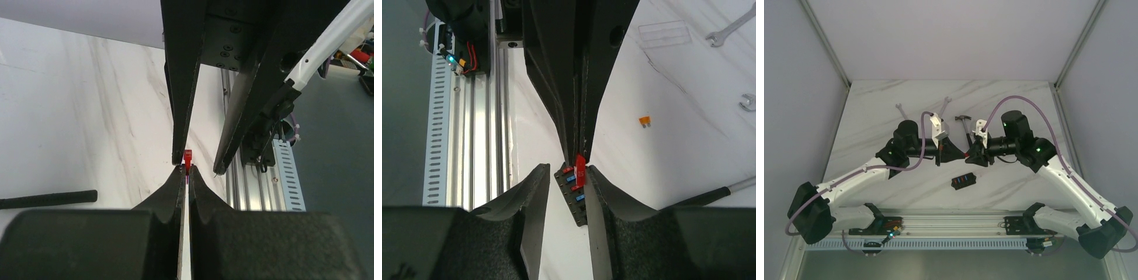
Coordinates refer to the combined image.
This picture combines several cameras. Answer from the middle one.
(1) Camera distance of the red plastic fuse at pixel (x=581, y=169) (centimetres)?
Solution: Approximately 14.5 centimetres.
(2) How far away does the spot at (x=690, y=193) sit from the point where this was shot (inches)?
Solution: Approximately 14.7 inches.
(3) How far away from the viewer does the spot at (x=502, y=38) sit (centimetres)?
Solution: Approximately 15.3 centimetres.
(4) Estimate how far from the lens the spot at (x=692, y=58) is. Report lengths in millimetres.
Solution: Approximately 445 millimetres.
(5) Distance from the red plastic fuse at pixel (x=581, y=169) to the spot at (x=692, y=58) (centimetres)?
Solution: Approximately 42.0 centimetres.
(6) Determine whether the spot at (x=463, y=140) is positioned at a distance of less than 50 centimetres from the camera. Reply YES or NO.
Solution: YES.
